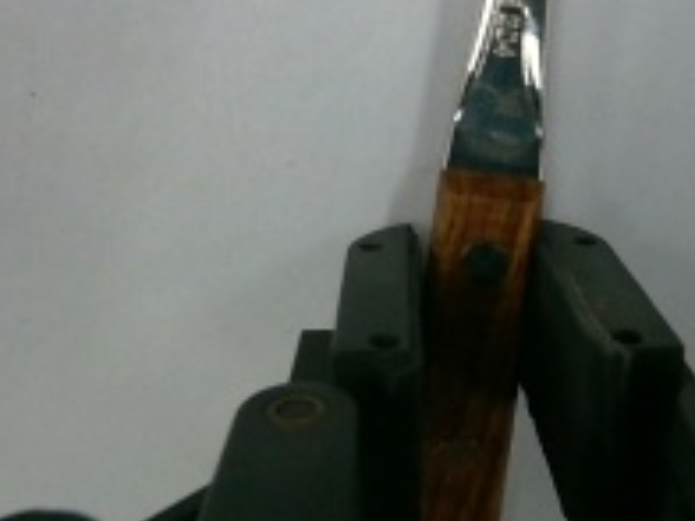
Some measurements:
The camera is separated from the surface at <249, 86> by 10.4 cm.
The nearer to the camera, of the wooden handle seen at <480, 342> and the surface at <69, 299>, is the wooden handle seen at <480, 342>.
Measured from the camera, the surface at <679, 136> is 10.0 cm away.
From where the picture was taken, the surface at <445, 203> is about 8.8 cm away.
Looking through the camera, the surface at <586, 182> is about 10.2 cm away.
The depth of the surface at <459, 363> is 9.1 cm.
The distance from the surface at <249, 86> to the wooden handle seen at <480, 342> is 4.6 cm.
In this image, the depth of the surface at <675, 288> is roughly 10.6 cm.
